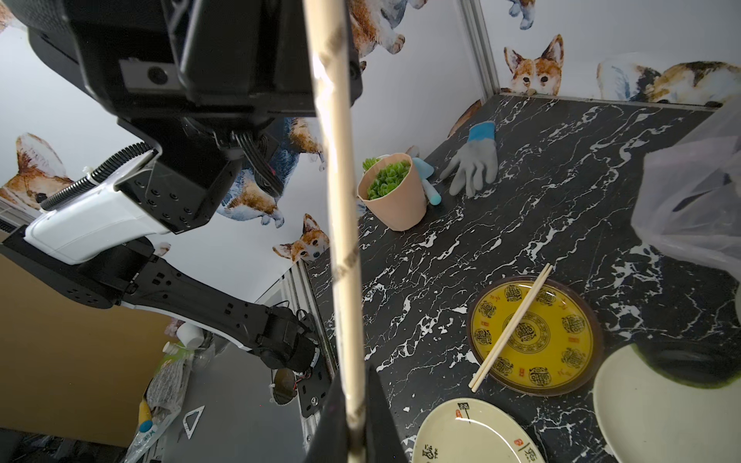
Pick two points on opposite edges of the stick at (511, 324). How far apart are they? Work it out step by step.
True size ≈ 19.6 cm
Edges: (471, 389), (550, 264)
Size in the image = sqrt((550 - 471)^2 + (389 - 264)^2) = 148 px
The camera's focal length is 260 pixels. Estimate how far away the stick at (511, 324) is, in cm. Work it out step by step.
Distance = focal length * true size / size in the image = 260 * 19.6 / 148 = 34.4 cm
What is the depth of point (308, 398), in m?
0.481
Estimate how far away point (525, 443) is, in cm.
28.5
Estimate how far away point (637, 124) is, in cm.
43.6
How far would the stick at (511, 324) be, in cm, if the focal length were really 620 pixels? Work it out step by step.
Distance = focal length * true size / size in the image = 620 * 19.6 / 148 = 82.1 cm
